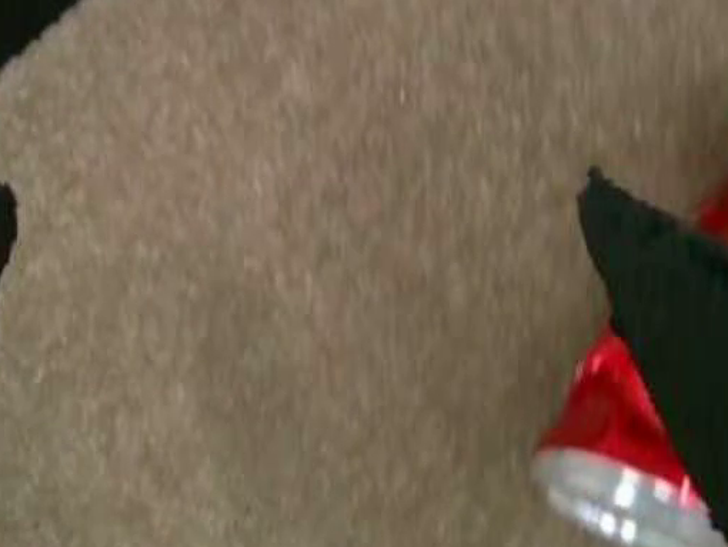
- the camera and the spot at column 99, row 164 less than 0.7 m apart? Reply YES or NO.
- YES.
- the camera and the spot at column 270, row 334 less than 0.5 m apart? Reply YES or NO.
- YES.
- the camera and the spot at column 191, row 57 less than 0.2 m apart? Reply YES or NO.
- NO.
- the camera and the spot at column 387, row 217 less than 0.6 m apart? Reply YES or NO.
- YES.
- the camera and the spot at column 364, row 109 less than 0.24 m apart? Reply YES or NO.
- NO.
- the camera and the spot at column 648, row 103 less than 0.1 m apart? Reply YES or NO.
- NO.
